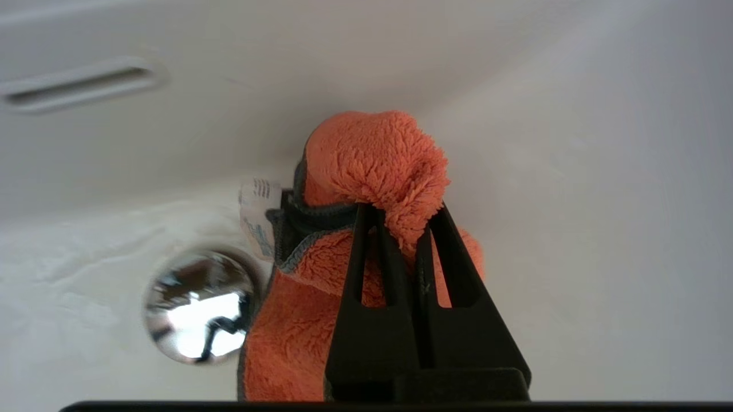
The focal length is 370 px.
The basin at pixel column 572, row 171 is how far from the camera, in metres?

roughly 0.239 meters

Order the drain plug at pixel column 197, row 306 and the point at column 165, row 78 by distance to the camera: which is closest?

the point at column 165, row 78

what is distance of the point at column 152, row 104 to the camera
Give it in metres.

roughly 0.187 meters

